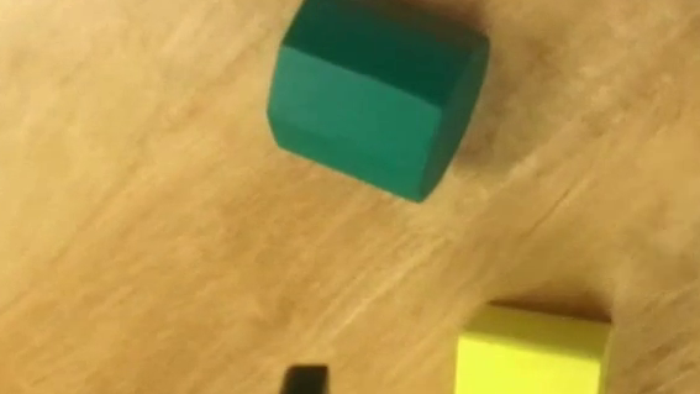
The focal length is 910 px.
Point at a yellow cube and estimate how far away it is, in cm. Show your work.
Pixel: (530, 384)
Endpoints: (455, 360), (602, 386)
Apparent size = sqrt((602 - 455)**2 + (386 - 360)**2) = 149 px
Real size ~ 3.5 cm
Distance from the camera = focal length * real size / apparent size = 910 * 3.5 / 149 = 21.4 cm
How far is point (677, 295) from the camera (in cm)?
22.3
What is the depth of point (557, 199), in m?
0.22
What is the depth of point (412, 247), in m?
0.24
